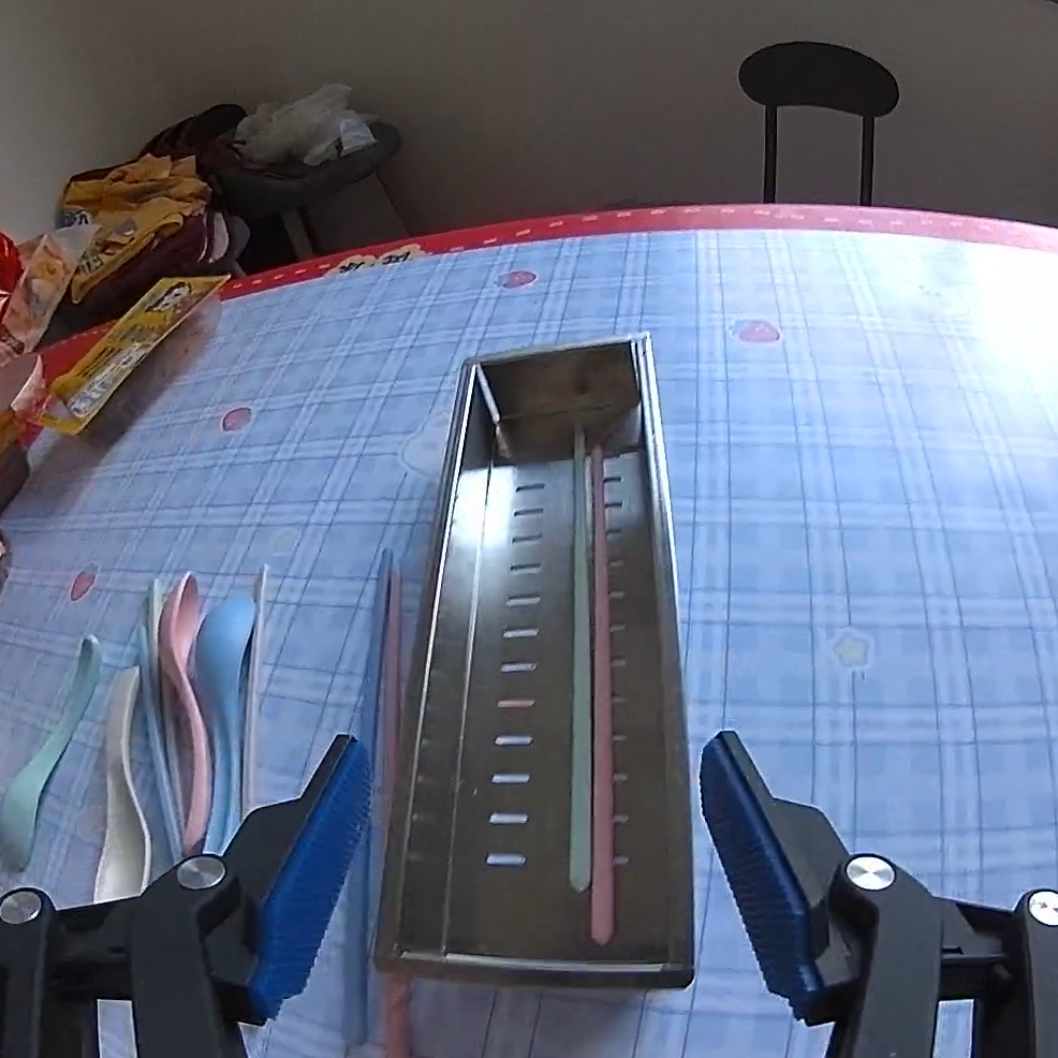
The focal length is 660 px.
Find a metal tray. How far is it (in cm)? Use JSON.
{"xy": [479, 898], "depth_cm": 21.8}
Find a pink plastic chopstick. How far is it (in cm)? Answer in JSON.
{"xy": [598, 467], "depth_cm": 31.9}
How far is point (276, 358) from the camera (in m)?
0.461
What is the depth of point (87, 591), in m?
0.368
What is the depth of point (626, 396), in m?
0.335
